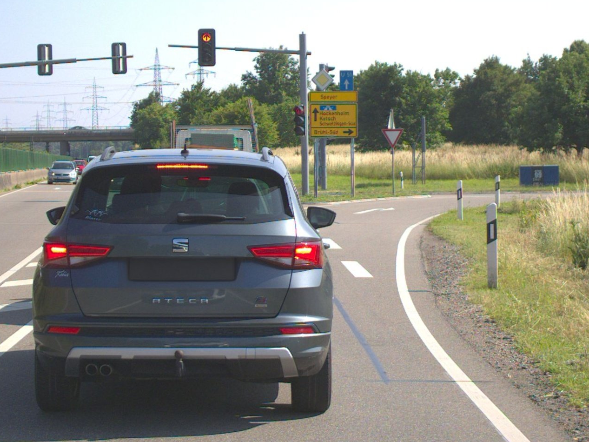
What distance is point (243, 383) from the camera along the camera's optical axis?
355 inches

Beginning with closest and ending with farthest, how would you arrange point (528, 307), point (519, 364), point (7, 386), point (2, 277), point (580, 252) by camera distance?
point (7, 386) → point (519, 364) → point (528, 307) → point (2, 277) → point (580, 252)

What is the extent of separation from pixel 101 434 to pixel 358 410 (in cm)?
185

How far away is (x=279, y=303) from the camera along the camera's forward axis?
29.5 feet

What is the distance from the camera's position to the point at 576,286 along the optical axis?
2002 centimetres

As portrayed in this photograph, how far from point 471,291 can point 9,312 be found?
20.5ft

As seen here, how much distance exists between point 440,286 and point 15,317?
665 centimetres

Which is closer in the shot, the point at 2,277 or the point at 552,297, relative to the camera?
the point at 552,297

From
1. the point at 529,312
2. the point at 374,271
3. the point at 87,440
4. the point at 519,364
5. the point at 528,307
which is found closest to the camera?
the point at 87,440

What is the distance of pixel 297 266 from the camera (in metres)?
9.07

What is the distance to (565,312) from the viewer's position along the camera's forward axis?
1562cm

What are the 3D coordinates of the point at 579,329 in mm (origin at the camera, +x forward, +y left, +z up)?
(14384, -2564, -966)

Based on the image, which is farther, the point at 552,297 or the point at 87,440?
the point at 552,297

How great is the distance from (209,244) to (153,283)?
0.38 m

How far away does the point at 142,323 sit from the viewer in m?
8.90

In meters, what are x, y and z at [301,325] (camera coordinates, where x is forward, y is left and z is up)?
(8.98, -0.04, -0.59)

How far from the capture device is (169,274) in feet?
29.8

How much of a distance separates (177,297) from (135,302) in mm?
250

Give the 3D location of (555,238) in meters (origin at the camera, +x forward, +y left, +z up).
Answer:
(28.95, -4.72, -0.32)

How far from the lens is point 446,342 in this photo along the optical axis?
13940 mm

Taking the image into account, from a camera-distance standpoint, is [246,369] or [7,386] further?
[7,386]

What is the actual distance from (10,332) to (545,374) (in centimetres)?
500

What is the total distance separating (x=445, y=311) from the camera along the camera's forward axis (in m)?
16.8
